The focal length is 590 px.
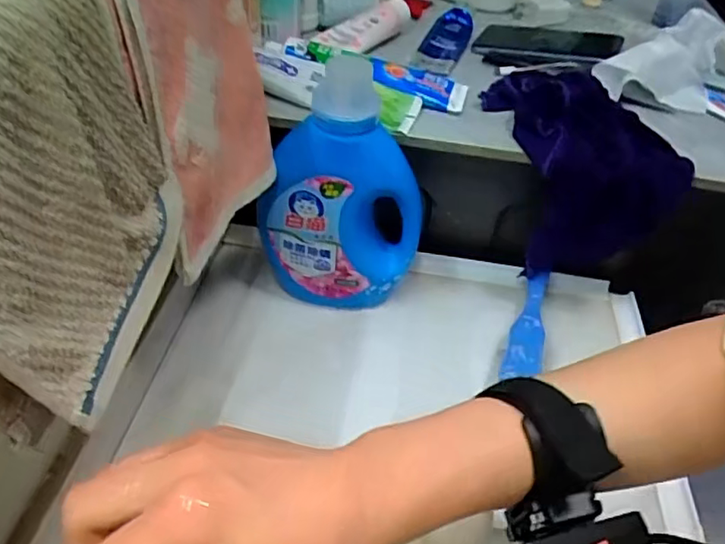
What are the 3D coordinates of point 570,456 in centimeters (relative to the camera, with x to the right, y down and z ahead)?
(8.6, 7.6, 24.6)

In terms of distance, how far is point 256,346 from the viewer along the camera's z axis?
578mm

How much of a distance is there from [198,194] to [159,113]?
0.262 feet

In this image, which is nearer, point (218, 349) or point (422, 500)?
point (422, 500)

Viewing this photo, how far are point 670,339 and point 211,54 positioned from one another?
326 mm

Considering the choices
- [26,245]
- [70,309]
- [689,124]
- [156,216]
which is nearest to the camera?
[26,245]

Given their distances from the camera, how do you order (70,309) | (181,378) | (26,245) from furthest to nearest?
(181,378), (70,309), (26,245)

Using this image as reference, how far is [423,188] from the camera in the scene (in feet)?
2.104

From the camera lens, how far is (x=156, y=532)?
206mm

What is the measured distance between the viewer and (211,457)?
0.228m

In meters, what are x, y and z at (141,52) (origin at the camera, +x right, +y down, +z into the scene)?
(-0.116, -0.115, 0.311)

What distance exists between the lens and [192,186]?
39.5 centimetres

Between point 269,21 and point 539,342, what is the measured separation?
0.422 metres

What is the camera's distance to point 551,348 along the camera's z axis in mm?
607

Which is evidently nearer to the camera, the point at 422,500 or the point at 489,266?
the point at 422,500

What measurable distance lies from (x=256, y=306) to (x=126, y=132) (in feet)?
1.087

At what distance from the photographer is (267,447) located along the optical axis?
9.83 inches

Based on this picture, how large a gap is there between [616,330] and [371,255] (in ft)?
0.867

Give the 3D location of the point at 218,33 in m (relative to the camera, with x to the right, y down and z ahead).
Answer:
(-0.097, -0.161, 0.399)

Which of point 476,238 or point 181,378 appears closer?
point 181,378

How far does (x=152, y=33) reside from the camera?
1.027ft

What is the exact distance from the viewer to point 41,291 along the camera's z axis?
24.3 centimetres

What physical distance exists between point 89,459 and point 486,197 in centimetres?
45.0
